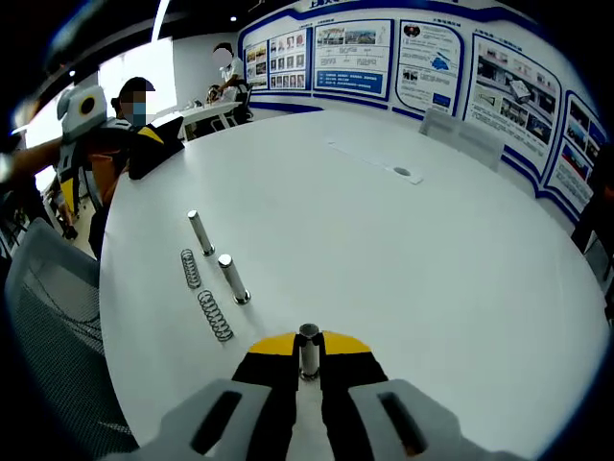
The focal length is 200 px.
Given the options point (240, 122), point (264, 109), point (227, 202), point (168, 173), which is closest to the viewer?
point (227, 202)

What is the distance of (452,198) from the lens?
33.6cm

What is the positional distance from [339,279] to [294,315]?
59 mm

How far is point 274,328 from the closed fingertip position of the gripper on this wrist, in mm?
53

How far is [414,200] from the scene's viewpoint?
31.7 centimetres

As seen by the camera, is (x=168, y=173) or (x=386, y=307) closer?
(x=386, y=307)

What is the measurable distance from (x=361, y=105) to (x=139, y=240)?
2499mm

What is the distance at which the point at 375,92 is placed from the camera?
174.5 centimetres

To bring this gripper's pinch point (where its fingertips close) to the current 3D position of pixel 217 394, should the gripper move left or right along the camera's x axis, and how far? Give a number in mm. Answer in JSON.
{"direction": "left", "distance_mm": 34}

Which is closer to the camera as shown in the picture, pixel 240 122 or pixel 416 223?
pixel 416 223

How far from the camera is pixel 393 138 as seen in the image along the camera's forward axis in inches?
24.34

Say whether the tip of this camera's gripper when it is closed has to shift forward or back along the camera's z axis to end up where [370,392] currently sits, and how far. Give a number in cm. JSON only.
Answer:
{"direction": "back", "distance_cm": 7.5}

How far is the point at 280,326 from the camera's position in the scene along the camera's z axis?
164 millimetres

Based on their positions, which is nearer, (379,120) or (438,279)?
(438,279)

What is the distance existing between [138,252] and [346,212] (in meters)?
0.315

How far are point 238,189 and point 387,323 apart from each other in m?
0.300

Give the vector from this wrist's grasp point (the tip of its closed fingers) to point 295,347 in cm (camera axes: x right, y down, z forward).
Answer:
(-1.1, -1.0, -3.9)

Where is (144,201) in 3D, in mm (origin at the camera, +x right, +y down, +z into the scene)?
(-353, -78, 319)

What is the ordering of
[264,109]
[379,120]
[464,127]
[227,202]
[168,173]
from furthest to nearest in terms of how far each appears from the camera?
[264,109] → [379,120] → [464,127] → [168,173] → [227,202]

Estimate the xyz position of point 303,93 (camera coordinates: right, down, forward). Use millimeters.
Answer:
(-104, -2148, 2470)

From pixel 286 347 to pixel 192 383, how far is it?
116 millimetres

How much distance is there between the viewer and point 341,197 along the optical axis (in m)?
0.311

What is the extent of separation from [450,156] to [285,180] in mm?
632

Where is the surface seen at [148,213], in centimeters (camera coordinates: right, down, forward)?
(-30.0, -4.5, 28.5)

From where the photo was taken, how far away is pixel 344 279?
201 mm

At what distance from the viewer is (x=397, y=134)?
673 millimetres

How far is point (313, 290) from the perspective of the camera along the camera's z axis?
0.192 metres
